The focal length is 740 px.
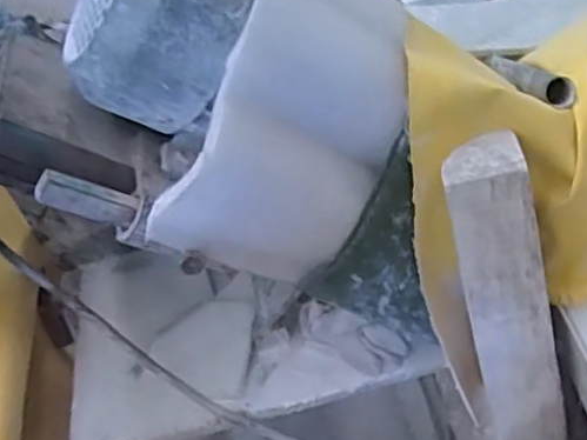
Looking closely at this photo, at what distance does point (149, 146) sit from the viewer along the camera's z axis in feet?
1.96

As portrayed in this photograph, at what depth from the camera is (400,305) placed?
0.63 m

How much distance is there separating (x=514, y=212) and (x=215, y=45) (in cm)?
24.5

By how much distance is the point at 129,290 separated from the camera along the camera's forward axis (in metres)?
0.86

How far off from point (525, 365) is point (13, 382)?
460 mm

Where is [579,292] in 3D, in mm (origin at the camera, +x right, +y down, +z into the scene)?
(257, 65, 630)

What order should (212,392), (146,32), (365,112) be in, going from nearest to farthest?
(146,32)
(365,112)
(212,392)

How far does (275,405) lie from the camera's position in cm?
71.9

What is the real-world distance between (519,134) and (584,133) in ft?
0.17

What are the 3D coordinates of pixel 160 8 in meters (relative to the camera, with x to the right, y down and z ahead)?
(-0.082, -0.134, 0.489)

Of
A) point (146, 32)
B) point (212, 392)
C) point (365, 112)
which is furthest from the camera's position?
point (212, 392)

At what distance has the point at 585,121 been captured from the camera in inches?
22.05

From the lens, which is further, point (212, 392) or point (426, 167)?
point (212, 392)

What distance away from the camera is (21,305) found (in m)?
0.76

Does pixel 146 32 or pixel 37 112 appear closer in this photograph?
pixel 146 32

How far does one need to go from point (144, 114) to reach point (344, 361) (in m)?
0.33

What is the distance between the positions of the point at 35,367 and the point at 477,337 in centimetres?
53.3

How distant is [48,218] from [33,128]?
313mm

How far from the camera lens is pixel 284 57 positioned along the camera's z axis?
1.699 feet

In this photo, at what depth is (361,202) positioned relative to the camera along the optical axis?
567 mm

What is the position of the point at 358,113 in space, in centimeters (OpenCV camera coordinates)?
(5.0, -8.0, 55.0)

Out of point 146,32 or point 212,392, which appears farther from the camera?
point 212,392

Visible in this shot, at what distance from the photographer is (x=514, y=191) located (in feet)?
1.73
